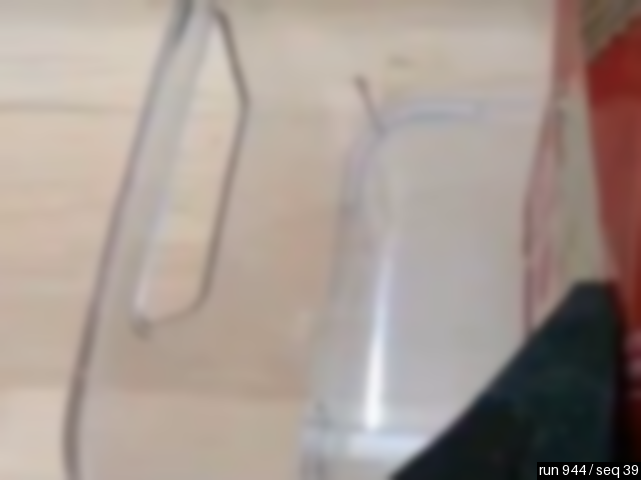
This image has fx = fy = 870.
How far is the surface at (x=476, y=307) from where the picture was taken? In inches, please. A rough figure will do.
~10 in
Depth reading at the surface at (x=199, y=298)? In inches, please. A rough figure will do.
~11 in
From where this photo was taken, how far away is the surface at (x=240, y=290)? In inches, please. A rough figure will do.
~11 in
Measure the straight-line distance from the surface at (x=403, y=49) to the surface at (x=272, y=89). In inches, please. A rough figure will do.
~2 in
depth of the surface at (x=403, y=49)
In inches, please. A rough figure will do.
~12 in
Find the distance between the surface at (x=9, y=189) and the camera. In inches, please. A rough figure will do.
~12 in
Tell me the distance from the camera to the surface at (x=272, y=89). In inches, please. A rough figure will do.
~12 in
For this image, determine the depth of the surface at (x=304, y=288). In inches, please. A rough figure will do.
~11 in
